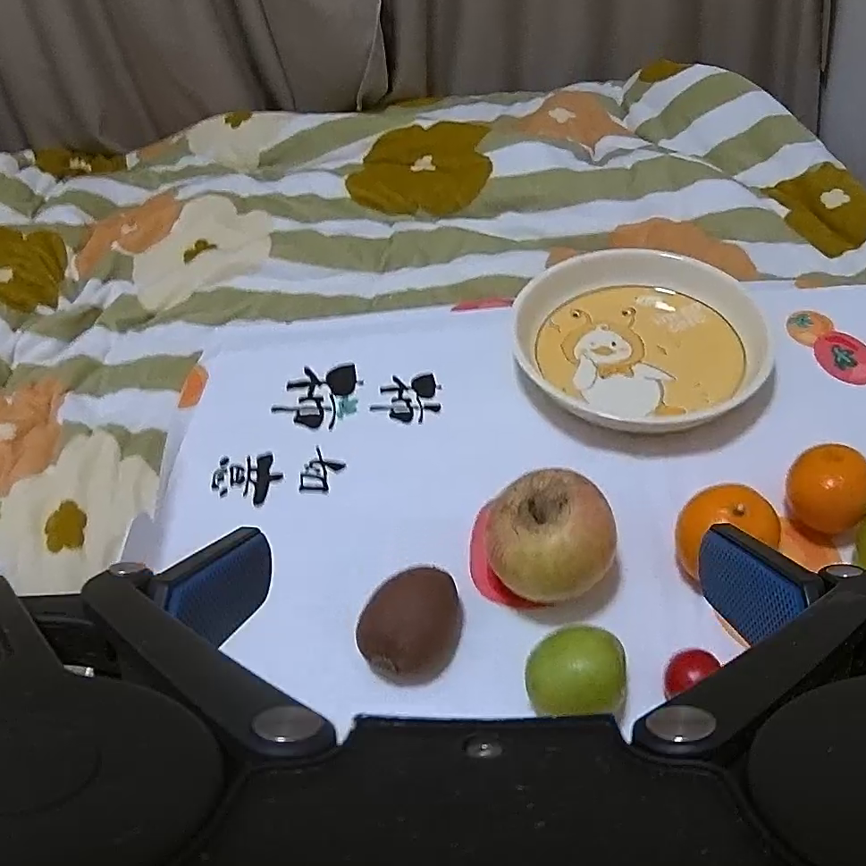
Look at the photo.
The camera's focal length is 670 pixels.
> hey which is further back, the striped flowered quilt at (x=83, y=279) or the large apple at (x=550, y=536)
the striped flowered quilt
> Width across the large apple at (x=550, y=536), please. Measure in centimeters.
6.8cm
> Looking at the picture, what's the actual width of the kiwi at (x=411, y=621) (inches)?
2.1in
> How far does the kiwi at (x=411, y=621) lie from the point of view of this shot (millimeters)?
328mm
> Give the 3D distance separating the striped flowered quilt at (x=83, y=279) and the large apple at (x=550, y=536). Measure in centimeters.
102.0cm
